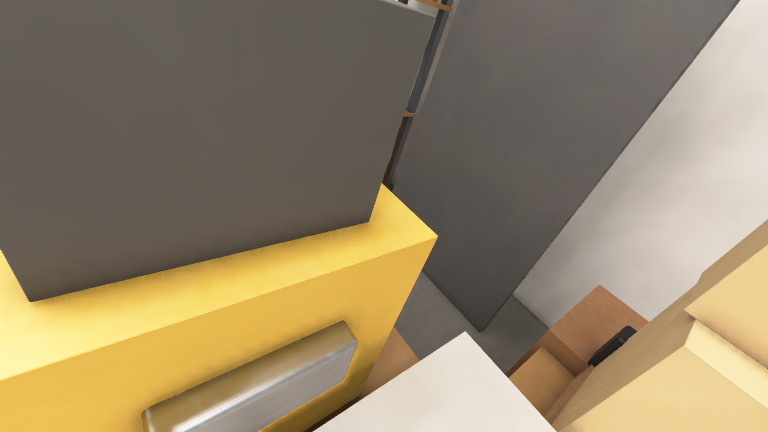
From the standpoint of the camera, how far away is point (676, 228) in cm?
149.5

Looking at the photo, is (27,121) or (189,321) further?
(189,321)

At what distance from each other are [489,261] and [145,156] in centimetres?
167.5

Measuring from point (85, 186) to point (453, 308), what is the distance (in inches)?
75.72

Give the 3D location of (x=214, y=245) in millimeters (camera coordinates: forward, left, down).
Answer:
(346, 182, 32)

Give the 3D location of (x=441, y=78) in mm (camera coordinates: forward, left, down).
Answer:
(1748, -313, -748)

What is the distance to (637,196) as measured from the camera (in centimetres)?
158.6

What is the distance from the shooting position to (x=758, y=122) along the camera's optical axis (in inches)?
49.32

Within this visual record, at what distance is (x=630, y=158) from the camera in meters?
1.581

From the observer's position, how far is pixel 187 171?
0.280 meters

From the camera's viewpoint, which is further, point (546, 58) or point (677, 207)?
point (677, 207)

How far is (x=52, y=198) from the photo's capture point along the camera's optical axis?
0.234 meters

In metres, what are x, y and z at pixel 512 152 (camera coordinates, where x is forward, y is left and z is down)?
(1.516, -0.606, -0.299)

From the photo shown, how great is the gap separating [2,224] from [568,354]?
4.020 feet

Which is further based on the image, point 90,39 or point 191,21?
point 191,21

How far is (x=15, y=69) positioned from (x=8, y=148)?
0.172 ft

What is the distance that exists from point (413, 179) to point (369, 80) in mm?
1728

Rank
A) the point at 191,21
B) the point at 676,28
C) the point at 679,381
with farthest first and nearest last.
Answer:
the point at 676,28 → the point at 679,381 → the point at 191,21

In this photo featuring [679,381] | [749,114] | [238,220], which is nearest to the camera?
[238,220]

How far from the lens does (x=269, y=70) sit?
26.9 cm

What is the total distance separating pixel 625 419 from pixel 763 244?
0.349 m

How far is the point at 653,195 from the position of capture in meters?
1.538

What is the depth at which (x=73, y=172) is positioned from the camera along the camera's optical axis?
0.761ft
